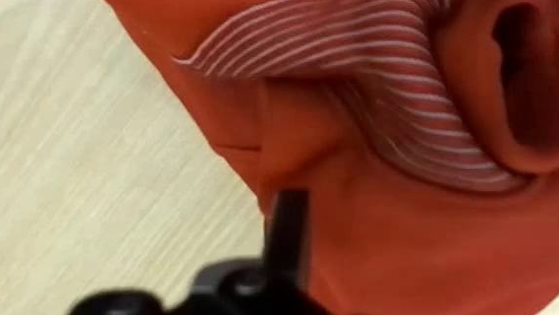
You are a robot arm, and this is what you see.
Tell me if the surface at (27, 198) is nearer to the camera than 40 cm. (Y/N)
N
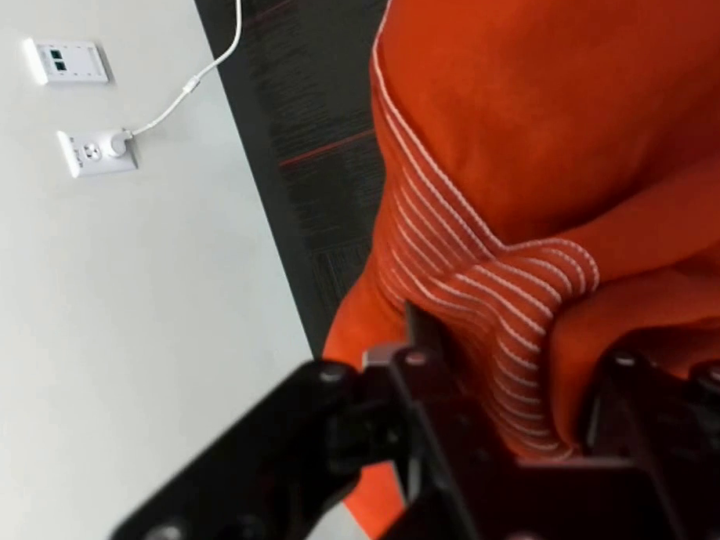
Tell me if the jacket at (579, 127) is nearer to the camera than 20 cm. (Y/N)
Y
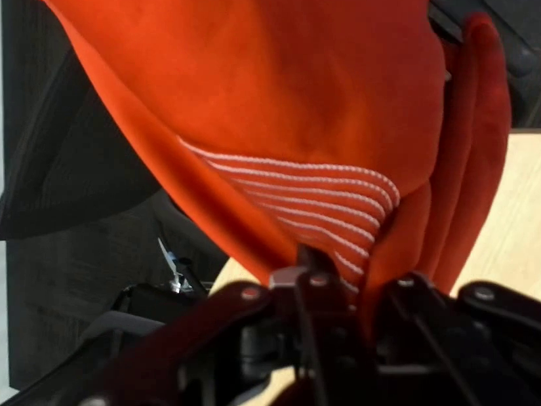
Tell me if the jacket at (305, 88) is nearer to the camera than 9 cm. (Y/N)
N
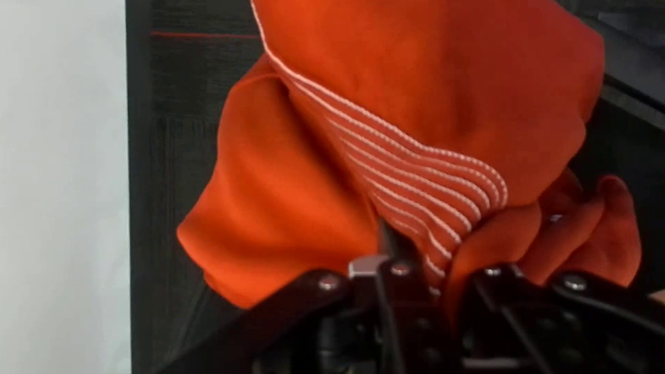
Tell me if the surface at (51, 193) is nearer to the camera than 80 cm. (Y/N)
N
